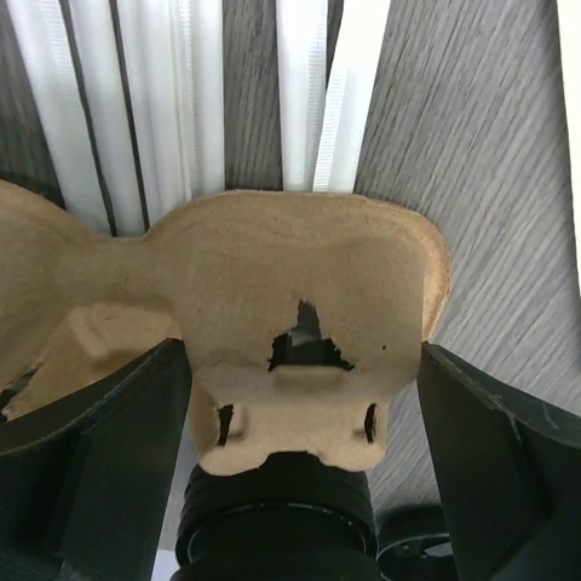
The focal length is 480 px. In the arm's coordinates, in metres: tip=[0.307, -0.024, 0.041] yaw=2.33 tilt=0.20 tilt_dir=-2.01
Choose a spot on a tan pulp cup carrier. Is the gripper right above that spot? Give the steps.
Tan pulp cup carrier: pixel (29, 291)
Where the gripper would land: (303, 351)
Error right in the image ~ -0.074 m
Error up in the image ~ 0.028 m
Image right, in the arm's axes = (cos(yaw), sin(yaw)) = (cos(2.33), sin(2.33)) = (-0.688, 0.725)
Image up, in the arm's axes = (-sin(yaw), cos(yaw)) = (-0.725, -0.688)
Move = error right * image right + error up * image up = -0.074 * (-0.688, 0.725) + 0.028 * (-0.725, -0.688) = (0.031, -0.073) m
Target = tip + move = (0.307, -0.024) + (0.031, -0.073) = (0.338, -0.097) m
Length of the move = sqrt(0.031**2 + (-0.073)**2) = 0.079 m
Lined up (within 0.02 m)? 0.079 >= 0.02, so no
